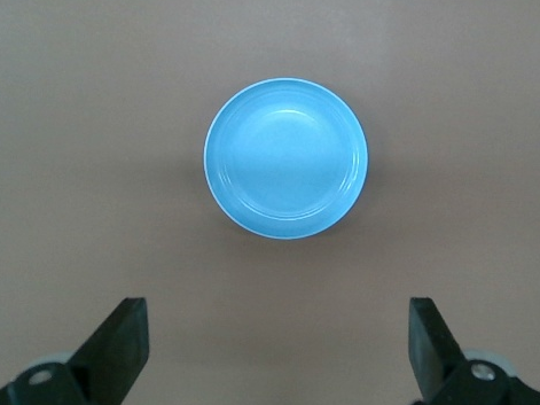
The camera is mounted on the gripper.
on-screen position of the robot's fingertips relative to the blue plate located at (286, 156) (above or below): below
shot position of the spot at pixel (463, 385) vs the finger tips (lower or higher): lower
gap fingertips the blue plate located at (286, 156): 39.0 cm
